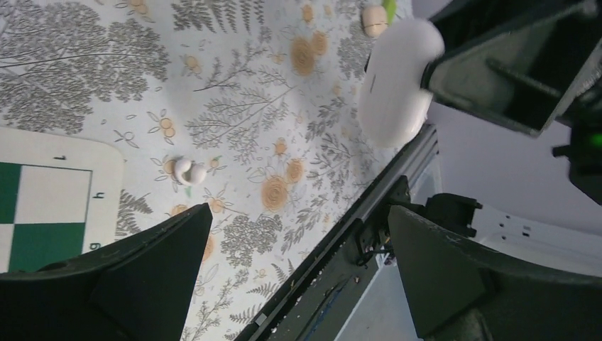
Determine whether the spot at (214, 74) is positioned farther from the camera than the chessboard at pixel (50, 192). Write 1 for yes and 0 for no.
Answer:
1
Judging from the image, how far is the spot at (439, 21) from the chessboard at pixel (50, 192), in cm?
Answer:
It comes to 27.2 cm.
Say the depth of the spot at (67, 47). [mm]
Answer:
The depth is 204 mm.
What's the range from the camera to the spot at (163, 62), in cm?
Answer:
Its depth is about 25.3 cm.
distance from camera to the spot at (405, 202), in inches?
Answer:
It's 22.1 in away.
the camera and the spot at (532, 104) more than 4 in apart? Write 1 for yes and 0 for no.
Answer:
1
